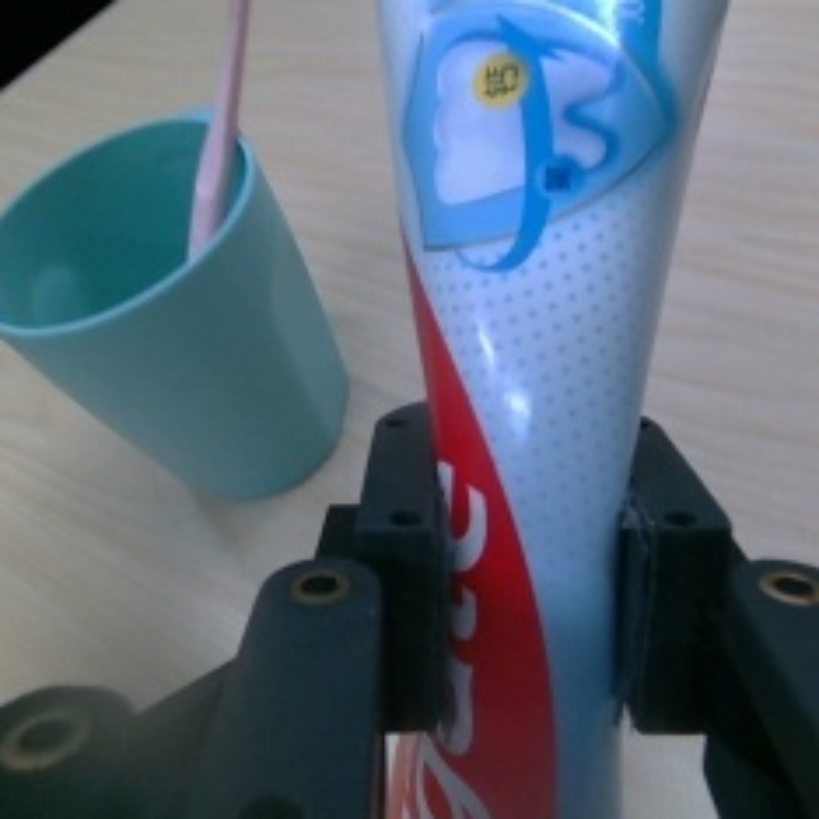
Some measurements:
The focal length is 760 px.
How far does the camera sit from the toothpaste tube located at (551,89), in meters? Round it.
0.07 m
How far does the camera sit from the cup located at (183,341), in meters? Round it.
0.19 m
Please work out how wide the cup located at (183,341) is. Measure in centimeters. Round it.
8 cm
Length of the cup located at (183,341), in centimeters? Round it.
12 cm
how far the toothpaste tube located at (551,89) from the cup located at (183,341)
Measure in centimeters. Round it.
15 cm
